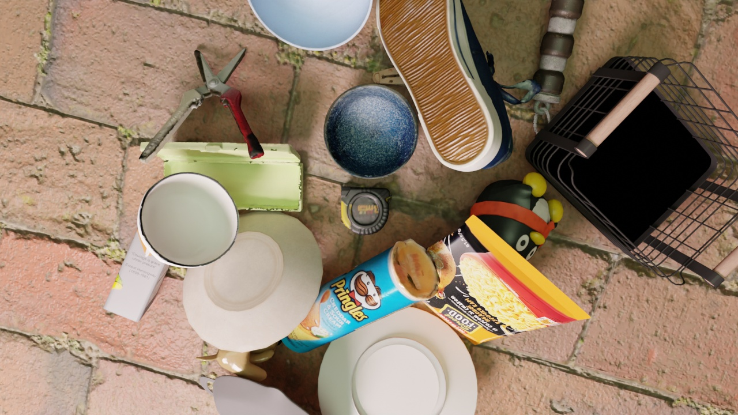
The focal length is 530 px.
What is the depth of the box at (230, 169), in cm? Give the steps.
Edges: (163, 174), (303, 177)
Actual size: about 18.0 cm
Size in pixels = sqrt((303 - 163)^2 + (177 - 174)^2) = 140 px
Distance = focal length * actual size / size in pixels = 530 * 18.0 / 140 = 68.1 cm
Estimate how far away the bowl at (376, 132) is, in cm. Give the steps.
Edges: (323, 131), (418, 131)
Actual size: about 11.8 cm
Size in pixels = 418 - 323 = 95 px
Distance = focal length * actual size / size in pixels = 530 * 11.8 / 95 = 65.8 cm
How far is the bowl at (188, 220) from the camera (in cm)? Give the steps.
Edges: (137, 220), (239, 220)
Actual size: about 12.4 cm
Size in pixels = 239 - 137 = 102 px
Distance = focal length * actual size / size in pixels = 530 * 12.4 / 102 = 64.4 cm
